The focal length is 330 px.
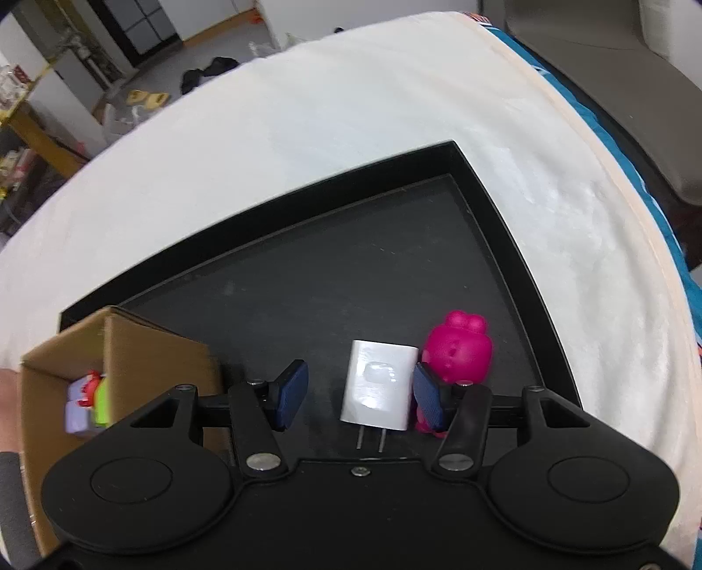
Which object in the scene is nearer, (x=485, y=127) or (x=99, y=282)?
(x=485, y=127)

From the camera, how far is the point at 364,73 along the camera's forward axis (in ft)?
1.010

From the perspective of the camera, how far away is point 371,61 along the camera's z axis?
31.6 centimetres

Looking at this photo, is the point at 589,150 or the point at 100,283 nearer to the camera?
the point at 589,150

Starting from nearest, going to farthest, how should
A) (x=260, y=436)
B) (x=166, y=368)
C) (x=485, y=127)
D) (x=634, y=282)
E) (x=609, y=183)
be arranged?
(x=260, y=436) → (x=166, y=368) → (x=634, y=282) → (x=609, y=183) → (x=485, y=127)

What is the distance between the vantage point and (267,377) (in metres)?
0.197

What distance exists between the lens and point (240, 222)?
0.215 m

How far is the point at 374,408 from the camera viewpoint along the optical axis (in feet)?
0.531

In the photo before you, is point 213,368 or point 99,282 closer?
point 213,368

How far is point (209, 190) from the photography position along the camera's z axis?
28.8 centimetres

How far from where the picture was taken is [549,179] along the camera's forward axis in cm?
21.5

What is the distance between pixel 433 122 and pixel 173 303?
267 millimetres

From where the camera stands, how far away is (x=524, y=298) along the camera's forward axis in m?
0.170

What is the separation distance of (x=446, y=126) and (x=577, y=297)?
0.584ft

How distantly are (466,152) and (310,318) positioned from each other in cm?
17.8

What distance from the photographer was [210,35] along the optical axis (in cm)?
161.1

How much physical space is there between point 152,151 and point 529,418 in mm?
489

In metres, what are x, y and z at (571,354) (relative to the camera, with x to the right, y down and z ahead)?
(0.125, 0.037, 0.166)

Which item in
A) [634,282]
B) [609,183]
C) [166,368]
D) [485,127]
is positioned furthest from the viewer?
[485,127]

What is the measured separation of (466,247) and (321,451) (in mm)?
155

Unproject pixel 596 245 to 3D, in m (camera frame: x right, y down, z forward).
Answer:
(0.164, -0.033, 0.186)

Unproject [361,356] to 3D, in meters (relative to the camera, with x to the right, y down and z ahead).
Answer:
(0.000, 0.034, 0.172)

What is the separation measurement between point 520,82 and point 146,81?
8.241 feet
